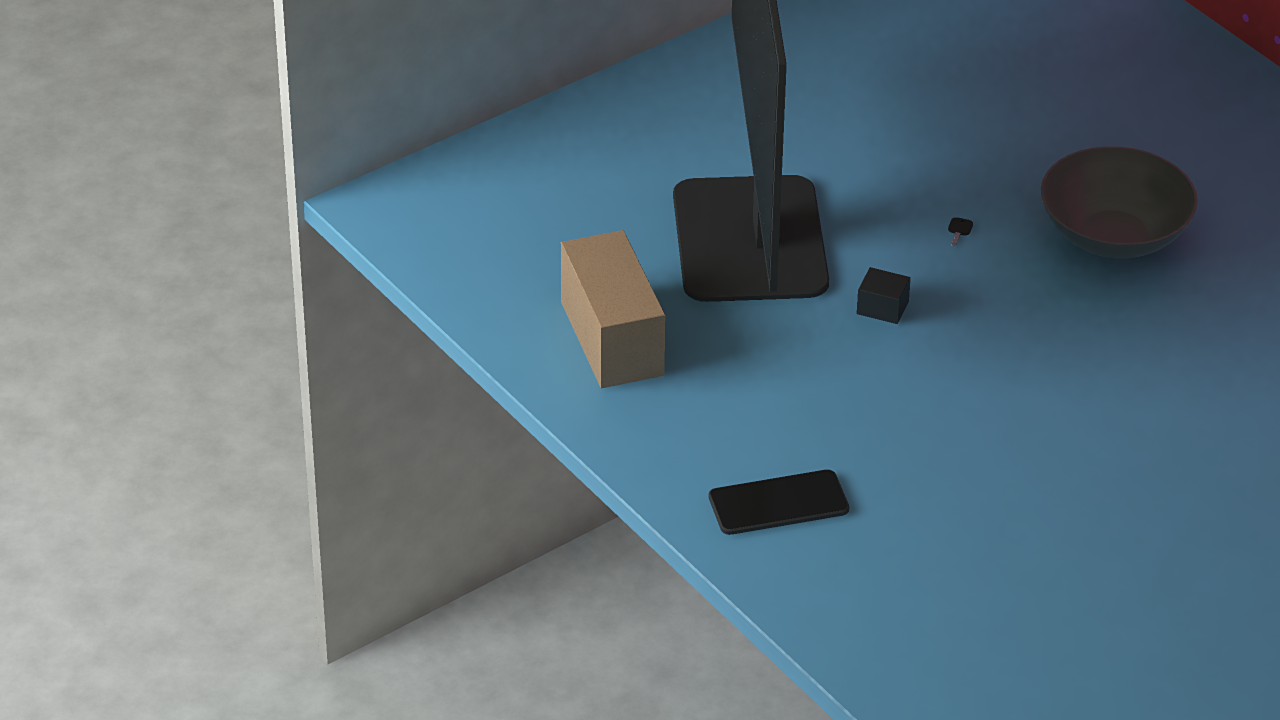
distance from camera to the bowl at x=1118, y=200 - 4.47 metres
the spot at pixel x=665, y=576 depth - 5.12 metres
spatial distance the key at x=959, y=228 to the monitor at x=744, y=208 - 0.26 metres
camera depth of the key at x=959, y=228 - 4.44 metres
